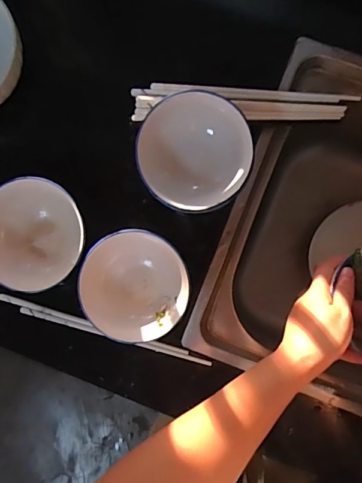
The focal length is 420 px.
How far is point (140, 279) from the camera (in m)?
0.463
